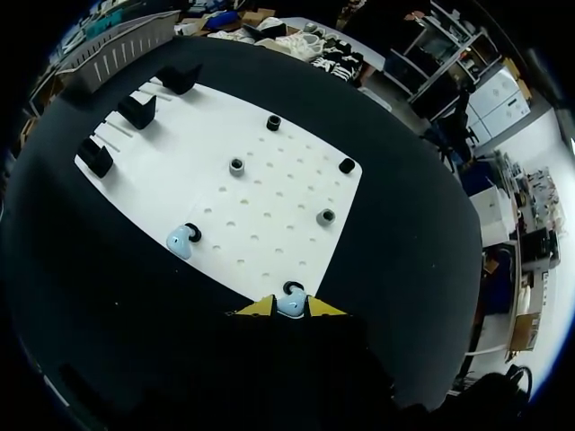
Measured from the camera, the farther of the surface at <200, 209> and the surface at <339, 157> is the surface at <339, 157>.
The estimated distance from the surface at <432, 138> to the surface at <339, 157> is 94.6 inches.
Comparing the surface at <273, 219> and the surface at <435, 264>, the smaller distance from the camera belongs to the surface at <273, 219>.
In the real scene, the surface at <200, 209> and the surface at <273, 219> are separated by 2.2 inches, point to point.
